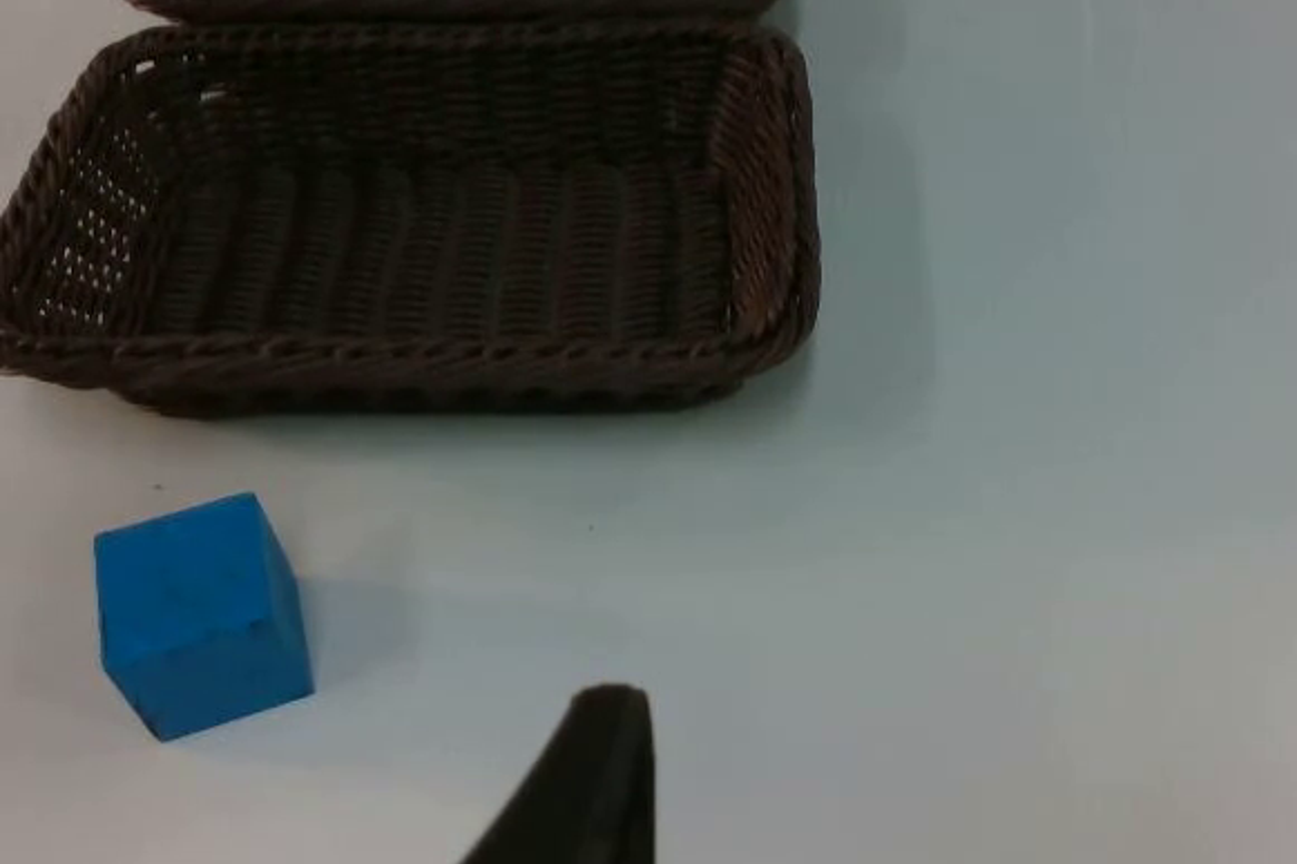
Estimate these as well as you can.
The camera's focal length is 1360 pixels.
Range to the blue cube? Tell me briefly.
=> 40.5 cm from the camera.
What width must the gripper clear to close on the blue cube? Tell me briefly.
=> Just about 6.2 cm.
